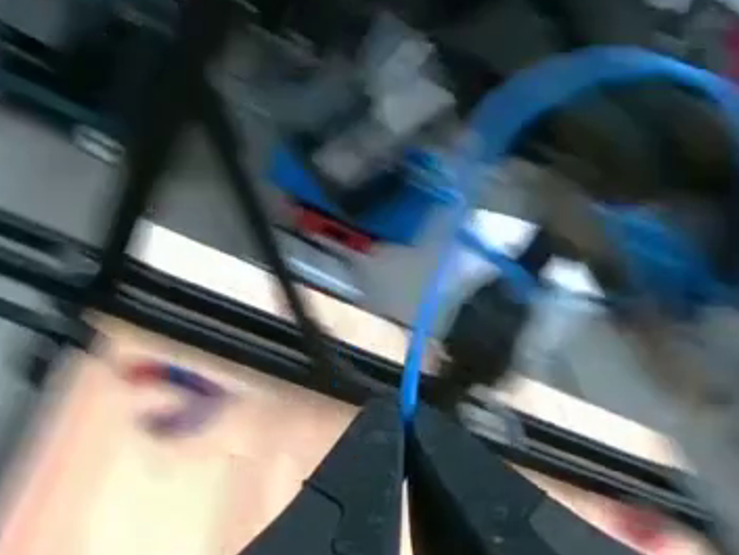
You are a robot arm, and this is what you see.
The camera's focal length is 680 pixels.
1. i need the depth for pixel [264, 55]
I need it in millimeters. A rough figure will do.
3129 millimeters
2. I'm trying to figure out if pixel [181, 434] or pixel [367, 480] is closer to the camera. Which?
pixel [367, 480]
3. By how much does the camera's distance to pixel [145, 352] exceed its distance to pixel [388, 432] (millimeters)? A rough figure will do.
493 millimeters
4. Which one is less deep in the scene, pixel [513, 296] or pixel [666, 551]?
pixel [513, 296]
